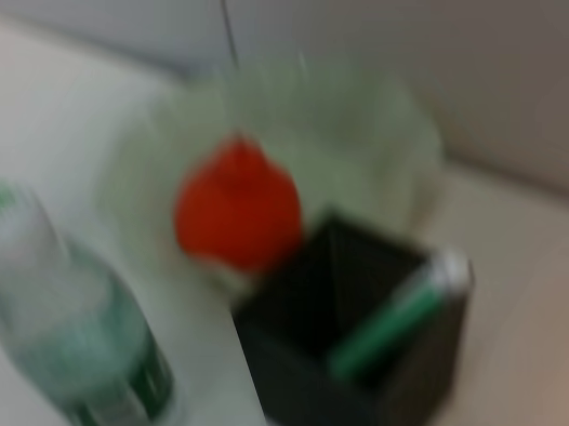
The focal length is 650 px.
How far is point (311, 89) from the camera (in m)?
0.464
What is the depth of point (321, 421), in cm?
29.0
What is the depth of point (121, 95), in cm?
57.4
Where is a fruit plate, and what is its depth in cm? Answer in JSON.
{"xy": [385, 131], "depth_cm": 42.0}
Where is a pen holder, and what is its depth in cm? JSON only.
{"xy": [362, 368], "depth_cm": 28.8}
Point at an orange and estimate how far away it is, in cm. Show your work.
Location: (238, 211)
Edge pixels: (194, 258), (283, 169)
Apparent size = √((283 − 194)² + (258 − 169)²) = 126 px
True size ≈ 7.5 cm
Depth = focal length × true size ÷ apparent size = 650 × 7.5 ÷ 126 = 38.7 cm
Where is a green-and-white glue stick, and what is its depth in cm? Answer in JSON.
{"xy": [397, 319], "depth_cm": 27.1}
